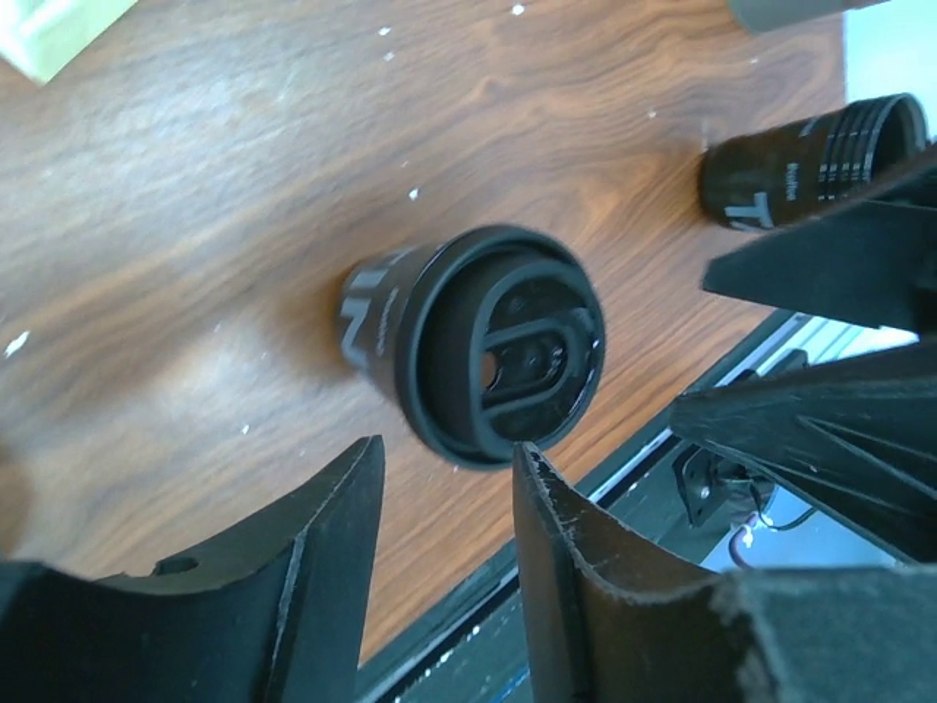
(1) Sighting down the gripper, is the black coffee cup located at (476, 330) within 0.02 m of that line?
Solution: Yes.
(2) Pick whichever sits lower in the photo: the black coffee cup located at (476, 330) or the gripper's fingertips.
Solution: The gripper's fingertips.
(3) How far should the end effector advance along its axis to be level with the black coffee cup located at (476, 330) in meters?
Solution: About 0.042 m.
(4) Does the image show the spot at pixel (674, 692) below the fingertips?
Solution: Yes.
